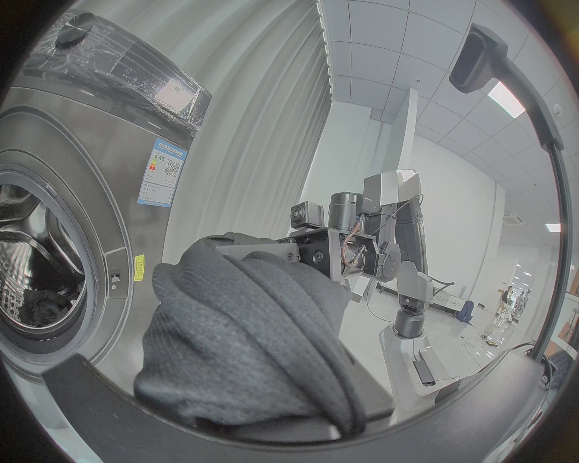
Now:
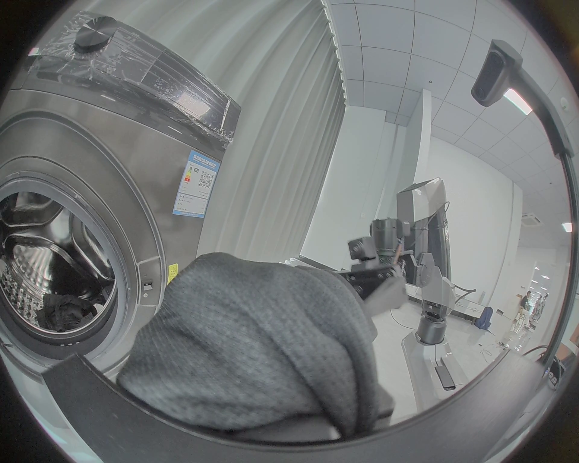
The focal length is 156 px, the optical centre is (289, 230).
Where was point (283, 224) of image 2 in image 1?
[264, 218]
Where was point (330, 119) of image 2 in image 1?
[314, 113]
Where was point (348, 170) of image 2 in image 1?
[331, 165]
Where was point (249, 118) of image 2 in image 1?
[229, 108]
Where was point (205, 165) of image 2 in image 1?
[172, 153]
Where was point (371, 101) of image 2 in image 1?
[358, 98]
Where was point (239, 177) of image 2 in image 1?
[217, 169]
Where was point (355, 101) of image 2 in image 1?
[342, 97]
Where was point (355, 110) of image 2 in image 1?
[342, 106]
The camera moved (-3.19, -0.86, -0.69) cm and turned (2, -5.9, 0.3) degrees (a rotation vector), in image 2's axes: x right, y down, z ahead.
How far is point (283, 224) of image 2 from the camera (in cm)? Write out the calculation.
Match in image 1: (264, 218)
Lens distortion: small
Corrected for the turn = (264, 218) rotated by (-2, 5.9, -0.3) degrees = (280, 224)
Shift in x = 280 − 283 = -3 px, too small to triangulate
Depth by eye ≈ 160.5 cm
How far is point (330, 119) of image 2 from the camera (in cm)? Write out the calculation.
Match in image 1: (314, 113)
Lens distortion: too large to triangulate
Depth by eye ≈ 173.3 cm
